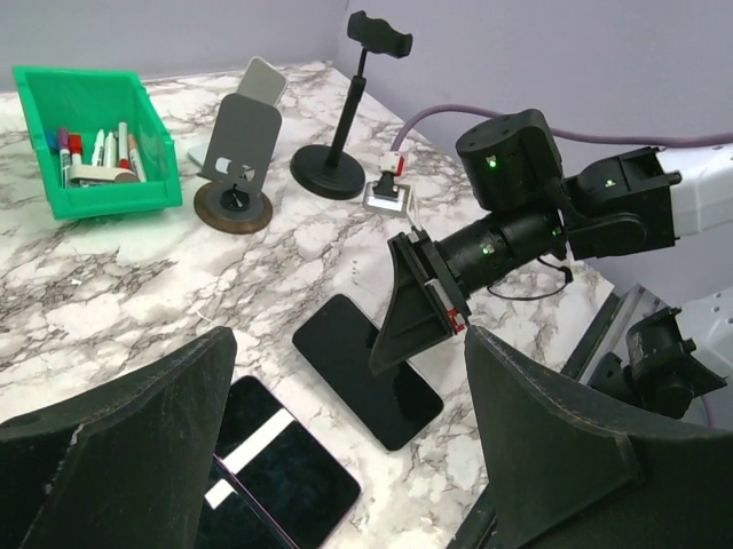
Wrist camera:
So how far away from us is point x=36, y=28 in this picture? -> Approx. 0.537 m
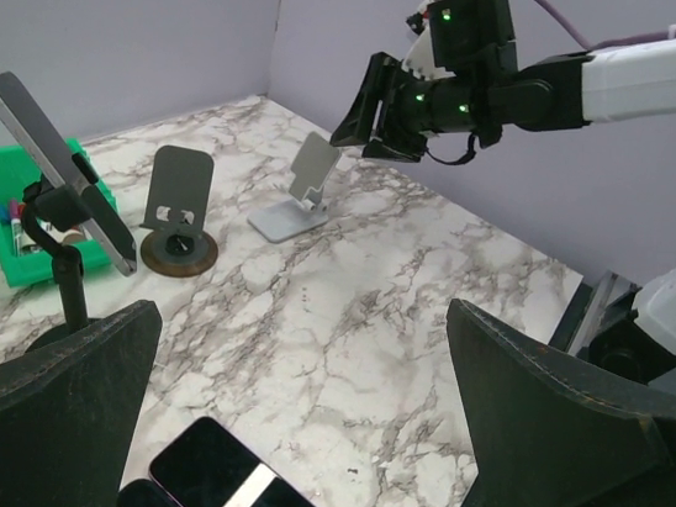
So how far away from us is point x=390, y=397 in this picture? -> Approx. 0.513 m
